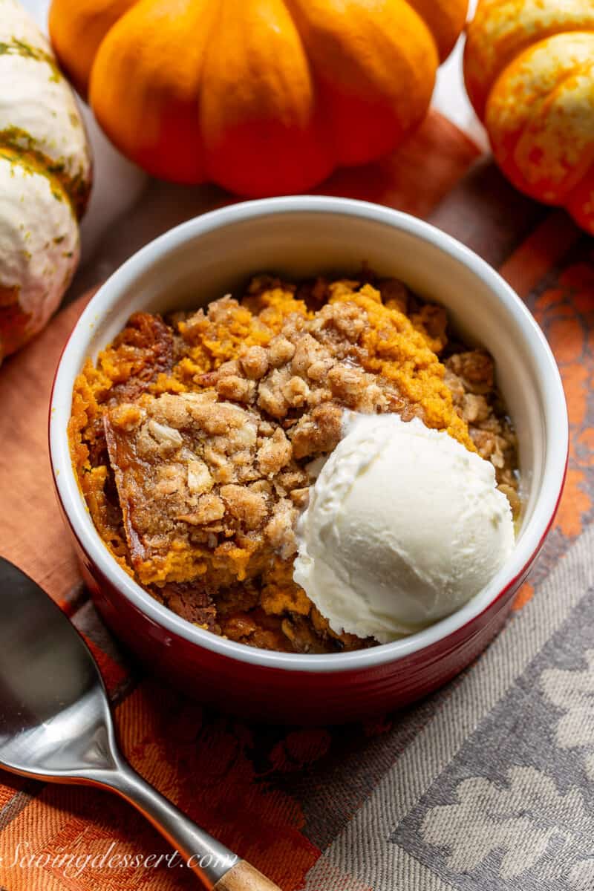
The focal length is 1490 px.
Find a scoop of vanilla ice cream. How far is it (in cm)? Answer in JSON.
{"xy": [399, 527], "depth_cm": 28.6}
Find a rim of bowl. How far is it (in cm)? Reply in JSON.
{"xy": [298, 658], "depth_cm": 28.6}
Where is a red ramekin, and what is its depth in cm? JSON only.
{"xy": [309, 253], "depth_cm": 34.0}
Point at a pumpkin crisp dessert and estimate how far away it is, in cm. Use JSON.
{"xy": [262, 440], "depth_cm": 31.0}
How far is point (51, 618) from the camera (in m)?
0.328
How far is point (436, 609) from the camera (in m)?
0.288
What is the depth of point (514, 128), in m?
0.359
